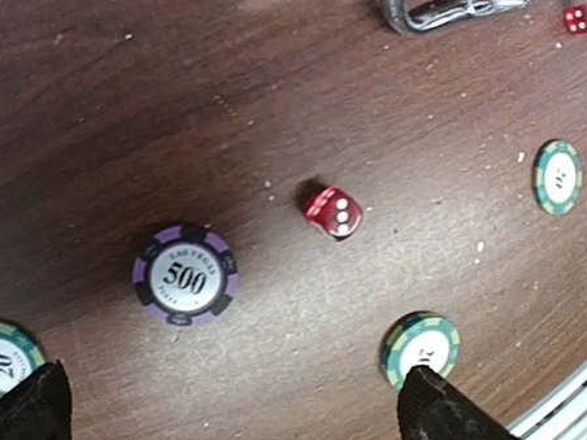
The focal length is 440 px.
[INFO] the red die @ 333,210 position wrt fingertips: 36 millimeters to the right, 7 millimeters up, 76 millimeters forward
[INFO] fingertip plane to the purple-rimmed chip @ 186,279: 66 millimeters
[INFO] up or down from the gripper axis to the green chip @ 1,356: Down
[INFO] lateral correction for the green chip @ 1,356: Left
